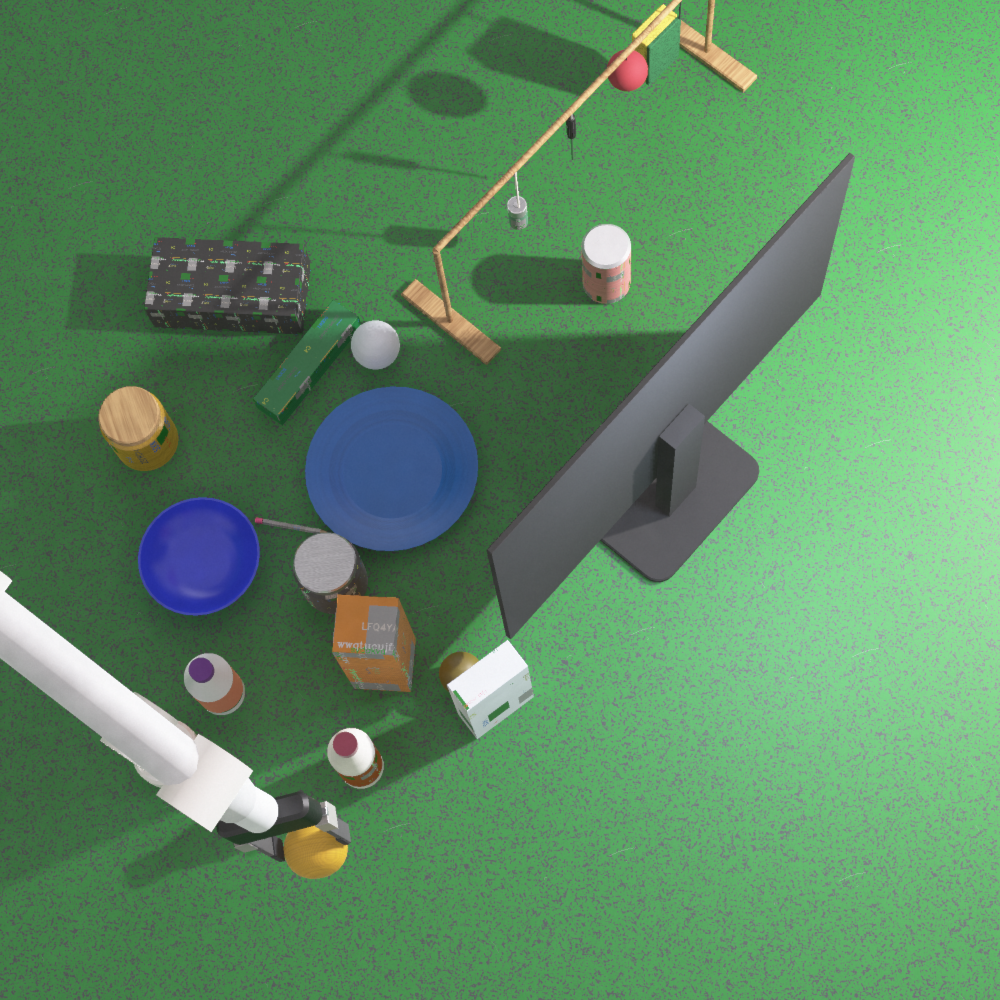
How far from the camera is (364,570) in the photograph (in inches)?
97.77

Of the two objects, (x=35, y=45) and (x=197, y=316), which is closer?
(x=197, y=316)

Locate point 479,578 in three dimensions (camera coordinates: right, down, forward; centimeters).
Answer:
(-2.7, 10.4, 251.3)

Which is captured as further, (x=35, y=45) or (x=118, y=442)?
(x=35, y=45)

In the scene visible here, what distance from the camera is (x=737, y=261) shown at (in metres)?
2.63

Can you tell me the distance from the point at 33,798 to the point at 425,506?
63.6 centimetres

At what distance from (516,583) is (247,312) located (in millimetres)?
642

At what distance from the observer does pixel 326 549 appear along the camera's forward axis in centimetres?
243.2

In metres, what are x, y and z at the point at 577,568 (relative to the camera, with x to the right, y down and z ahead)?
(0.103, 0.091, 2.509)

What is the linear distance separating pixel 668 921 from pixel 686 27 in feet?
4.15

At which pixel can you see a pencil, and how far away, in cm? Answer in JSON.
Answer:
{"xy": [288, 525], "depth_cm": 254.4}

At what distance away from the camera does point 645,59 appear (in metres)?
2.57

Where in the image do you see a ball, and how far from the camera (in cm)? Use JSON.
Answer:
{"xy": [375, 344], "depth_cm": 255.6}

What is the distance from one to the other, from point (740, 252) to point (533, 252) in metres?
0.29

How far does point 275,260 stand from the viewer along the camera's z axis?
2602mm

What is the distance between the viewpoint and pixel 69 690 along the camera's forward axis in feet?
5.87

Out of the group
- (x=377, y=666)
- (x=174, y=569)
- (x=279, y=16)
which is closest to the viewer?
(x=377, y=666)

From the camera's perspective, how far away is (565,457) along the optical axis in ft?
8.39

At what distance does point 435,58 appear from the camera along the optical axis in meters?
2.76
